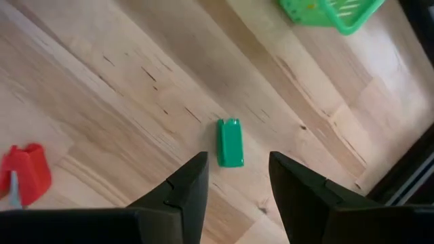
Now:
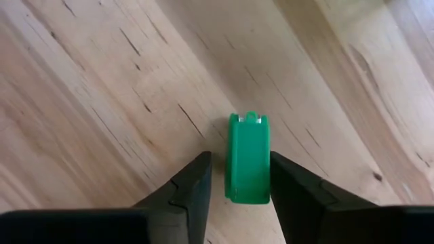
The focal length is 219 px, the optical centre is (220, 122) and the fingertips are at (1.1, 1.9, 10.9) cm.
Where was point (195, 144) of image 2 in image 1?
[199, 130]
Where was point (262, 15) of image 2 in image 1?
[224, 46]
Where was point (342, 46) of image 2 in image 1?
[272, 57]
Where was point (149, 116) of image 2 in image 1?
[168, 117]
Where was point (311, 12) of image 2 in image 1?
[251, 40]
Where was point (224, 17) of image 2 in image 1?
[202, 52]
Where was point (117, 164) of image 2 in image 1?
[154, 149]
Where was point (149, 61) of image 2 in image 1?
[162, 84]
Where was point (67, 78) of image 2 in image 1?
[113, 102]
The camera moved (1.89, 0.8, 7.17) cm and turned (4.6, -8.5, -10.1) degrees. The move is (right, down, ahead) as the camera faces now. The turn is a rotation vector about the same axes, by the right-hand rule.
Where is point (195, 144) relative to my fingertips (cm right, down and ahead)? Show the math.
Match in image 1: (199, 130)
Lens distortion: small
Corrected for the turn = (199, 130) rotated by (-4.6, 8.5, 10.1) degrees = (229, 147)
Disparity in x = 229 - 195 = 34 px
Pixels from centre = 229 - 220 = 9 px
Depth = (focal length * move right - pixels from centre * move ahead) / disparity = (219 * 1.89 - 9 * 7.17) / 34 = (413.91 - 64.53) / 34 = 349.38 / 34 = 10.3 cm
Right of the camera = (x - centre x) * depth / focal length = (195 - 220) * 10.3 / 219 = -1.2 cm
Down from the camera = (y - centre y) * depth / focal length = (144 - 122) * 10.3 / 219 = 1.0 cm
From the fingertips = (right, down, depth) - fingertips = (-1.2, 1.0, 10.3) - (1.1, 1.9, 10.9) = (-2.3, -0.9, -0.6) cm
If I closed now, would that point be between the fingertips? maybe
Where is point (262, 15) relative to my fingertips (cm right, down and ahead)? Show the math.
Match in image 1: (224, 46)
Lens distortion: small
Corrected for the turn = (224, 46) rotated by (-4.6, 8.5, 10.1) degrees = (268, 69)
Disparity in y = 69 - 15 = 54 px
Pixels from centre = 69 - 122 = -53 px
Depth = (focal length * move down - pixels from centre * move ahead) / disparity = (219 * 0.8 - (-53) * 7.17) / 54 = (175.2 - (-380.01)) / 54 = 555.21 / 54 = 10.3 cm
Right of the camera = (x - centre x) * depth / focal length = (262 - 220) * 10.3 / 219 = 2.0 cm
Down from the camera = (y - centre y) * depth / focal length = (15 - 122) * 10.3 / 219 = -5.0 cm
From the fingertips = (right, down, depth) - fingertips = (2.0, -5.0, 10.3) - (1.1, 1.9, 10.9) = (0.9, -6.9, -0.6) cm
If I closed now, would that point be between the fingertips? no
